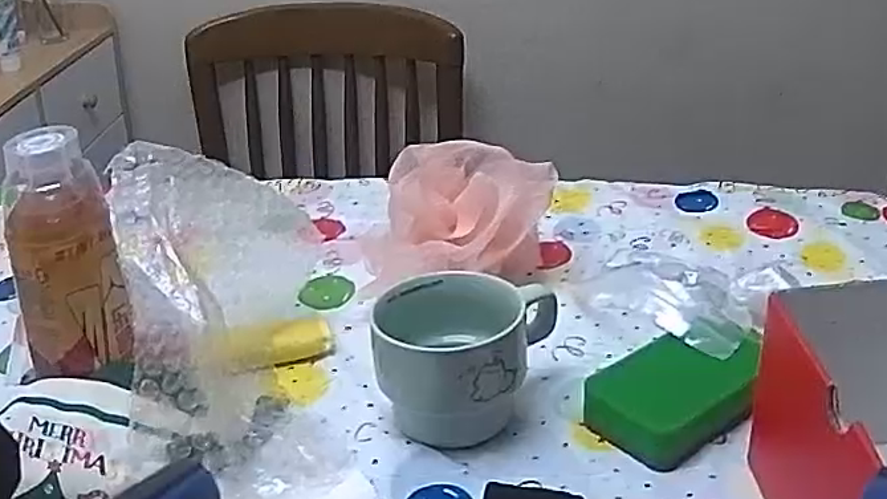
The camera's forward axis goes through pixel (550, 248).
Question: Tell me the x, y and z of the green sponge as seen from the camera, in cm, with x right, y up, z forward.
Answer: [6.7, -8.7, 53.7]

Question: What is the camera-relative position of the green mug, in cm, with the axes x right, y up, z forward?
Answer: [-4.1, -8.0, 52.1]

